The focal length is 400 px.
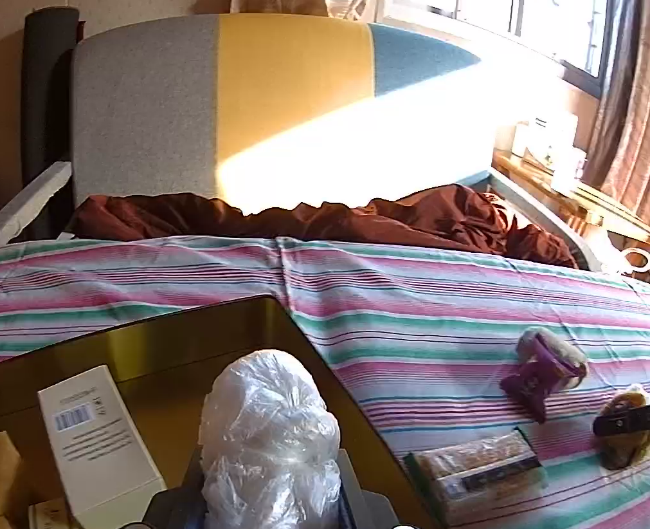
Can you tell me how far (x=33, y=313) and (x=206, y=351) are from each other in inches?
8.40

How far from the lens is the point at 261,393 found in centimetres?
10.0

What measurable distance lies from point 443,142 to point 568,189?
1.550 ft

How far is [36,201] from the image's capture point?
67.0 cm

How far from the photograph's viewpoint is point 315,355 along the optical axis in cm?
25.2

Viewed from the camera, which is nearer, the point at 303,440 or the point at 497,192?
the point at 303,440

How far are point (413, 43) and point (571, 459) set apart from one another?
103.3cm

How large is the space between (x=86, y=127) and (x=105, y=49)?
21.7cm

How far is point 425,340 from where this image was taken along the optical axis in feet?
1.21

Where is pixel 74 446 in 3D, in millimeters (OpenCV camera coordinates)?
(-135, 93, 165)

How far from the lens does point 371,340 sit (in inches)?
13.82

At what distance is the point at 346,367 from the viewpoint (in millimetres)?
326

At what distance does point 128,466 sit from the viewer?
162 millimetres

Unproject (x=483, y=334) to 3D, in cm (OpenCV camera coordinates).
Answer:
(17.2, 6.7, 39.6)

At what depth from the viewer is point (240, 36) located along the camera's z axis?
2.814 ft

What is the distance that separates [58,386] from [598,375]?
53.0 centimetres

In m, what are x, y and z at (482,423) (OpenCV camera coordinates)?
(0.134, 0.122, 0.288)

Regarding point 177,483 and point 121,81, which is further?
point 121,81

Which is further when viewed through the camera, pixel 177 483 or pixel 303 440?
pixel 177 483

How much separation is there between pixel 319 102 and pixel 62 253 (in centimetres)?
72.1

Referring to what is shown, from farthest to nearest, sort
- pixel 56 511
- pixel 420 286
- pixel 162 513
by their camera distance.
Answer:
pixel 420 286 > pixel 56 511 > pixel 162 513

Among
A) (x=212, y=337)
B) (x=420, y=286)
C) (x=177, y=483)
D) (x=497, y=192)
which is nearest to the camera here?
(x=177, y=483)

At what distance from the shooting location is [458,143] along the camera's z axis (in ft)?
3.46
